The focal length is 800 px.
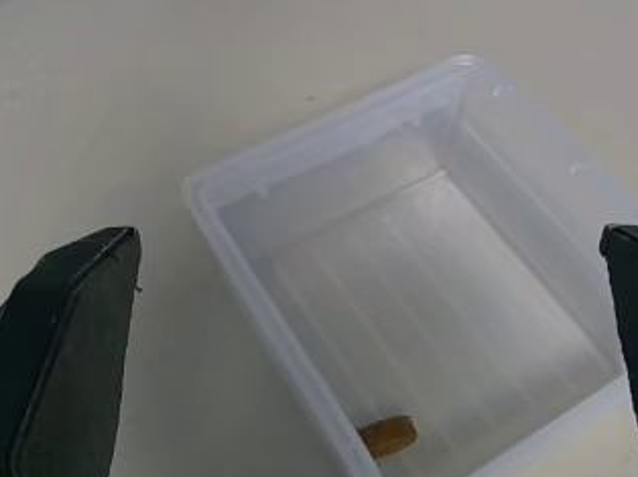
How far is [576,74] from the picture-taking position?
0.320 m

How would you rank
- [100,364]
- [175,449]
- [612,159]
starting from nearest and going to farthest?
[100,364], [175,449], [612,159]

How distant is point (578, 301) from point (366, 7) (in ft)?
0.528

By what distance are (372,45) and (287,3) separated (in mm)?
45

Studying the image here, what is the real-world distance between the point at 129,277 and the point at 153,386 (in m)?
0.128

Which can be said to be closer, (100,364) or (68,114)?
(100,364)

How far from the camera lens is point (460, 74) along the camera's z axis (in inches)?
11.19

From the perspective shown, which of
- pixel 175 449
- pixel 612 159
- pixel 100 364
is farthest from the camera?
pixel 612 159

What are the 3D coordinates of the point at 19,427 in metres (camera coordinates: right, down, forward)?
(-0.030, 0.019, 0.080)

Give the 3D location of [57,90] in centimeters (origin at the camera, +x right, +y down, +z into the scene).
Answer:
(-10.3, -5.9, 31.2)

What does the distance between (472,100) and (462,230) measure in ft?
0.160

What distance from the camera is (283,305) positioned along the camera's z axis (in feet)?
0.840

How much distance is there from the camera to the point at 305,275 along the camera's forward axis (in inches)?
10.41

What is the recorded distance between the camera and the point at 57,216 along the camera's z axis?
27.7 centimetres

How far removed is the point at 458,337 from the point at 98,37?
0.195 m

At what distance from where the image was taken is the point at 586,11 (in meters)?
0.342

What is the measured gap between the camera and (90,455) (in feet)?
0.327

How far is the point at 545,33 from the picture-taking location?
1.094 feet

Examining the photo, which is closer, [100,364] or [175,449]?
[100,364]

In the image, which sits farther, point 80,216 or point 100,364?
point 80,216

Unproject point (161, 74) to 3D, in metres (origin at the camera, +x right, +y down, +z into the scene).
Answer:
(-0.063, -0.066, 0.318)

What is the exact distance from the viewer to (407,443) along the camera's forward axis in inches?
9.01

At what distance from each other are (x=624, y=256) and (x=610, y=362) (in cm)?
14.1
